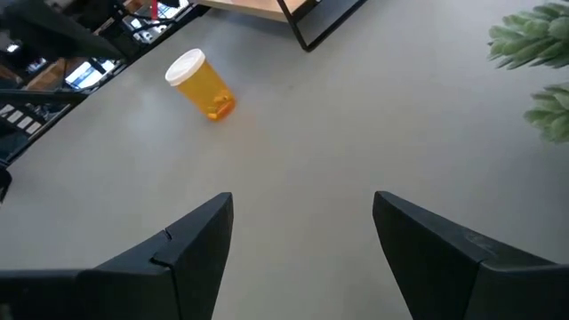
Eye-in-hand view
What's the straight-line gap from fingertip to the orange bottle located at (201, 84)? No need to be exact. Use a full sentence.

Measured at the fingertips, my distance to the orange bottle located at (201, 84) is 0.22m.

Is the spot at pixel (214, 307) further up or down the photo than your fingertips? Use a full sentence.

In the photo, the spot at pixel (214, 307) appears further down.

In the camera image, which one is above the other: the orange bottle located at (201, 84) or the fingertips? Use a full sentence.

In the camera image, the orange bottle located at (201, 84) is above the fingertips.

